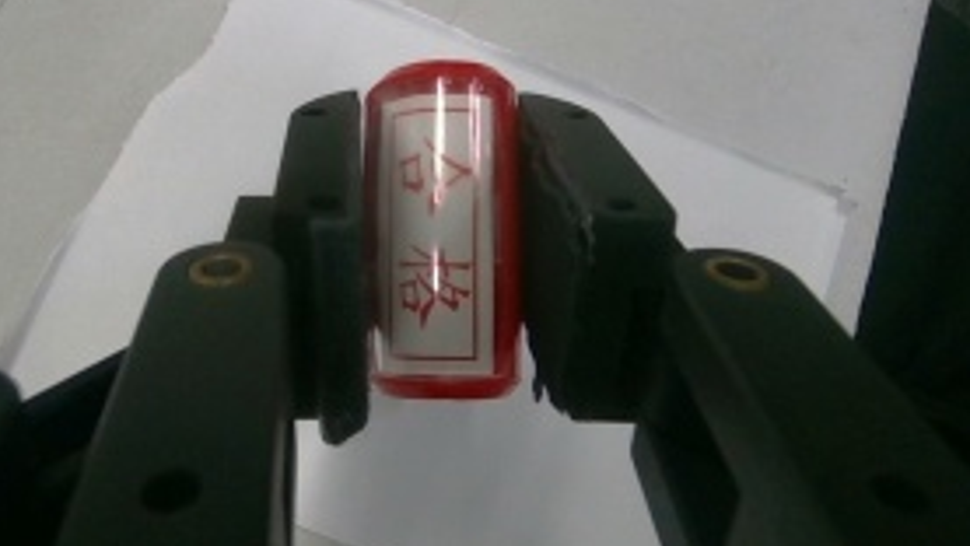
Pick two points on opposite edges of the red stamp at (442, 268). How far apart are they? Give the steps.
Actual size ~ 4.4 cm
Opposite edges: (442, 61), (442, 397)
Size in pixels = 397 - 61 = 336 px
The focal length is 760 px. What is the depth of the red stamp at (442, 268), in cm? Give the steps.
Depth = focal length * actual size / size in pixels = 760 * 4.4 / 336 = 10.0 cm
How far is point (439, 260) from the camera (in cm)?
9.7
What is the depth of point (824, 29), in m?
0.183
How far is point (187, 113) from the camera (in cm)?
16.1
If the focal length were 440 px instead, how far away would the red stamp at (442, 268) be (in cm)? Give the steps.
Depth = focal length * actual size / size in pixels = 440 * 4.4 / 336 = 5.8 cm
